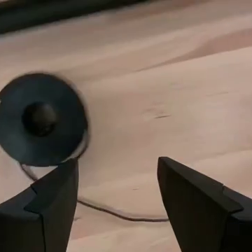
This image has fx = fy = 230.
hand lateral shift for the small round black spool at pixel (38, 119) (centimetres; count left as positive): +5.6
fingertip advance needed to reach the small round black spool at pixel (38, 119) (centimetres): 7.7
